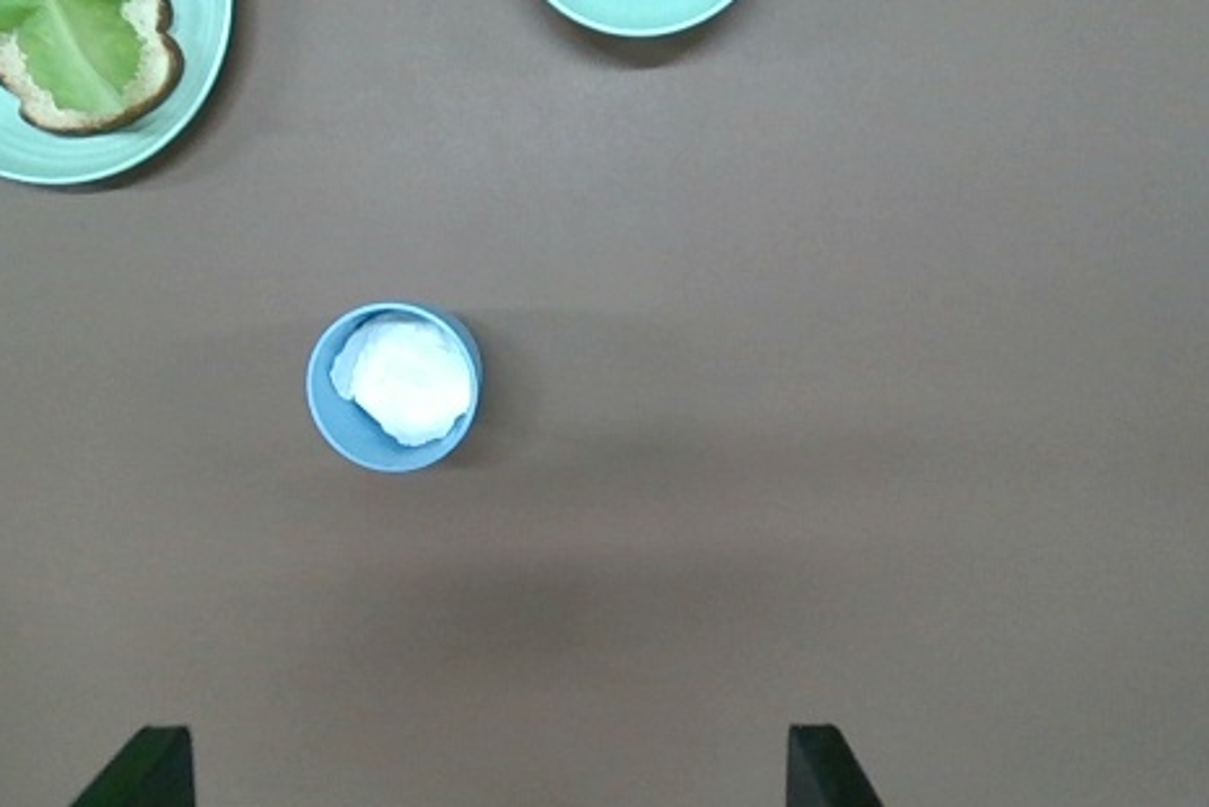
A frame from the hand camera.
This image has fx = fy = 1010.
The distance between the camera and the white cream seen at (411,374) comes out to 0.53 metres.
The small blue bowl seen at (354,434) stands 0.08 metres high.
